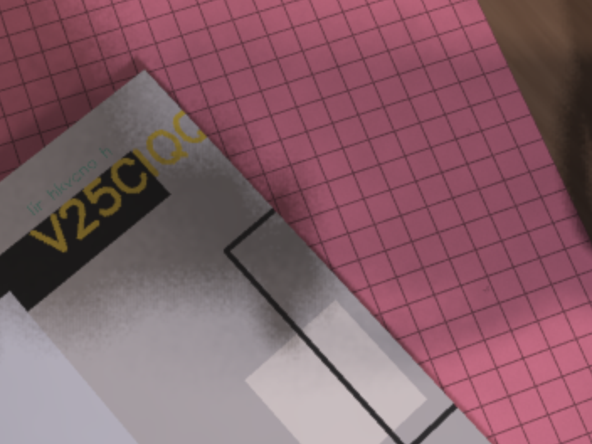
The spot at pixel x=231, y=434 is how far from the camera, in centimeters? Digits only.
21.7
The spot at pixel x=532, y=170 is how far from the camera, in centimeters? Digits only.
27.5
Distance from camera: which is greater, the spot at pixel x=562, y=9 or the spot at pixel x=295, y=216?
spot at pixel x=562, y=9
